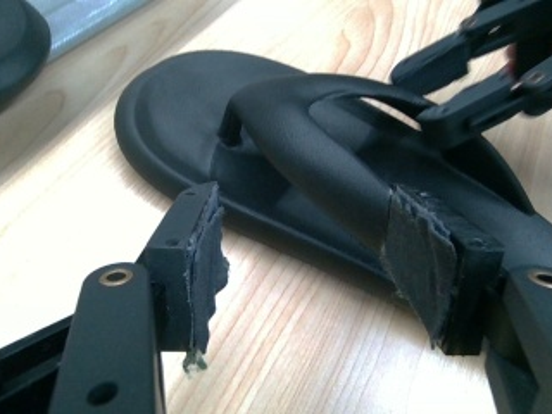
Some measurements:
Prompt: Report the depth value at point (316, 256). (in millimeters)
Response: 185 millimetres.

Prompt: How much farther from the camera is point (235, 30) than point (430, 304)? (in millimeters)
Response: 174 millimetres.

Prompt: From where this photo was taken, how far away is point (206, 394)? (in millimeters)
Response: 151 millimetres.

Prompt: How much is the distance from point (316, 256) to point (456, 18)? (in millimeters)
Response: 296 millimetres.

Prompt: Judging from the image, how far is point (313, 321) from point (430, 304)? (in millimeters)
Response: 99 millimetres.

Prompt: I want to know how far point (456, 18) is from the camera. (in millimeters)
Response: 348 millimetres.

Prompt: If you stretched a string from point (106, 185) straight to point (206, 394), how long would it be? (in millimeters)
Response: 107 millimetres.

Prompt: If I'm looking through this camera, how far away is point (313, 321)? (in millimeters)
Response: 177 millimetres.

